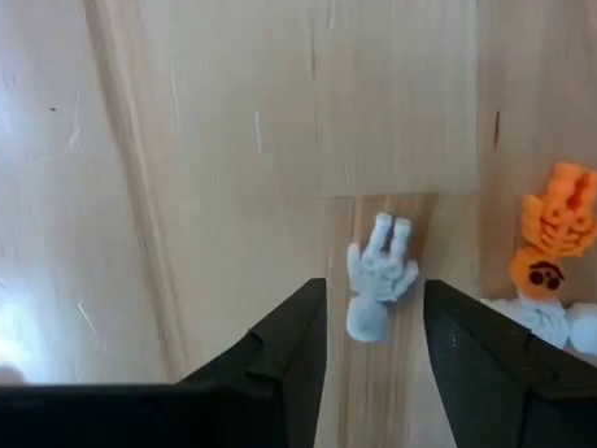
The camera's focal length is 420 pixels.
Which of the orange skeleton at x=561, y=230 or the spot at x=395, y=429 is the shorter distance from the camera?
the orange skeleton at x=561, y=230
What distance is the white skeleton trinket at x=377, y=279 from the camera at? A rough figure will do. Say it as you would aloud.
four inches
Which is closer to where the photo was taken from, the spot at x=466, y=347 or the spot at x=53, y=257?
the spot at x=466, y=347
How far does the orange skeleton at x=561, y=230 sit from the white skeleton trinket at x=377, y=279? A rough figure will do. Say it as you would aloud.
two inches
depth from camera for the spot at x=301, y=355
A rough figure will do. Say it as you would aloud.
three inches
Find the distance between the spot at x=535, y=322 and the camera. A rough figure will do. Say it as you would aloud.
four inches
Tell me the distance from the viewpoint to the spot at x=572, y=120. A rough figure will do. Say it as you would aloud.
four inches
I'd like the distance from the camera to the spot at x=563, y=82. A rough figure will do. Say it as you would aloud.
four inches
